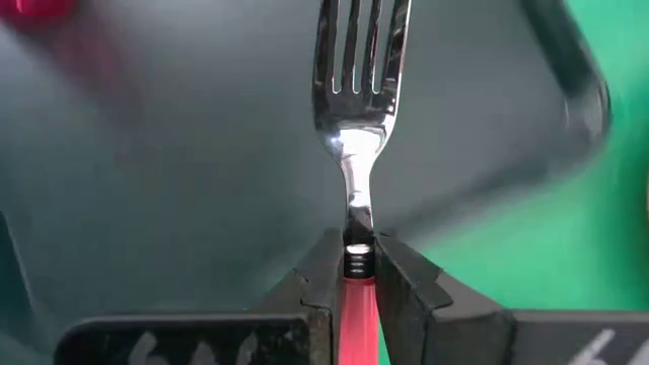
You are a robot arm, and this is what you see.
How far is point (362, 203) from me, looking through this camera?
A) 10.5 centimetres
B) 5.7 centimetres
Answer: A)
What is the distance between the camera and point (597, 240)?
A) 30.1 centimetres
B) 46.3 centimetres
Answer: A)
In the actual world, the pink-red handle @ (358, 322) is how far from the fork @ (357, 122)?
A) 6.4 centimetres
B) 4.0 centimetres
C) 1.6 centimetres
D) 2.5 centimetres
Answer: A)
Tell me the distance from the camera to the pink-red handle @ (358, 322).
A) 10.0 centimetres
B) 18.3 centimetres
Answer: A)
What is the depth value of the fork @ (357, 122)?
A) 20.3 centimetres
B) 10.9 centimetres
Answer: B)
